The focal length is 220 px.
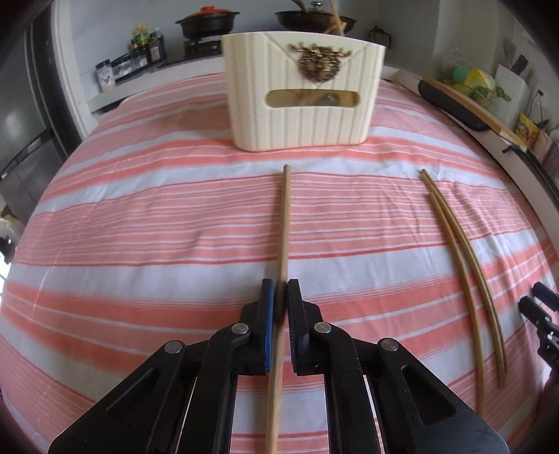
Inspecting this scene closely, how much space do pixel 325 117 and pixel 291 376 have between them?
0.220 m

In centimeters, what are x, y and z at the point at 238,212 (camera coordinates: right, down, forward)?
(-3.0, -1.4, 16.3)

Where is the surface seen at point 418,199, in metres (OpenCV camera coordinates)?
(0.137, -0.031, 0.176)

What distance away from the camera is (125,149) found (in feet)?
0.762

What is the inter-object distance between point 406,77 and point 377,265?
2.254 feet

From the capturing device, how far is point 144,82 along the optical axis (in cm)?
42.7

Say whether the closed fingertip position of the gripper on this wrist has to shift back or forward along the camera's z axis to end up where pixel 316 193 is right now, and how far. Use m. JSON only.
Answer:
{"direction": "forward", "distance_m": 0.045}

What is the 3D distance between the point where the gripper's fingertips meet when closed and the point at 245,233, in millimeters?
45

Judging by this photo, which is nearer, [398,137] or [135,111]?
[398,137]

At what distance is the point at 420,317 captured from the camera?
11.2 cm

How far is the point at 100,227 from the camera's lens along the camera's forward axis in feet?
0.506

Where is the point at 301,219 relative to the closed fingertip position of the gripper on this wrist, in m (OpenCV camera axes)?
(0.018, -0.043, 0.029)

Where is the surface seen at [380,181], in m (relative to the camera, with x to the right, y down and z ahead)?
(0.100, -0.049, 0.189)

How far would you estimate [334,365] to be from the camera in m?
0.055

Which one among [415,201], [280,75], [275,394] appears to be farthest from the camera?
[415,201]

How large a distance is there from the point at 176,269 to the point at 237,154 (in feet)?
0.438

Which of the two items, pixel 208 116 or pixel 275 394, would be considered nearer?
pixel 275 394

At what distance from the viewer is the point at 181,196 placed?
0.175 m

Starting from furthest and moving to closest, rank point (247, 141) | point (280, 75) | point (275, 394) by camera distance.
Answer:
point (247, 141)
point (280, 75)
point (275, 394)

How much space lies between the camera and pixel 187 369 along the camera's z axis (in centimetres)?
5.9

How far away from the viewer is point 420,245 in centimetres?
14.5

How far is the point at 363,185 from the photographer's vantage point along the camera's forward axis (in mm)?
184

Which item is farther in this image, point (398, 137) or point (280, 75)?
point (398, 137)

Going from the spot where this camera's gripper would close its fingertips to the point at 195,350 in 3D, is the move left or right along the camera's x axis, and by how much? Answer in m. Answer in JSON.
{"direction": "left", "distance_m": 0.030}

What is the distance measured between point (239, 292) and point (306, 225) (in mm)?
68

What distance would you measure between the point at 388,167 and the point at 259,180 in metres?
0.138

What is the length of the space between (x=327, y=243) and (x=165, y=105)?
403 mm
